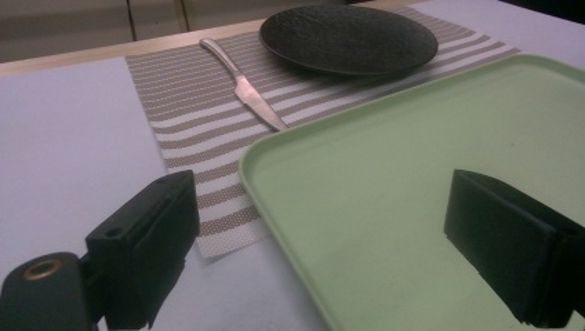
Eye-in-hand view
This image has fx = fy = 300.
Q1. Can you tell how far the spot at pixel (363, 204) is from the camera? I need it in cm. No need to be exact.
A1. Approx. 20cm

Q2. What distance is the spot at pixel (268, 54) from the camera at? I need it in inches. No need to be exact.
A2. Approx. 14in

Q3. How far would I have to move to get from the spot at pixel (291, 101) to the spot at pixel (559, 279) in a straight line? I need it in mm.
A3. Approx. 249mm

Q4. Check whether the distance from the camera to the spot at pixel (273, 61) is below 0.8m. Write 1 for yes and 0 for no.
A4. 1

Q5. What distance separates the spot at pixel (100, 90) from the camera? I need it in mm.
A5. Approx. 299mm

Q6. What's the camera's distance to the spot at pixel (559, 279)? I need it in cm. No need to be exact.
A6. Approx. 6cm

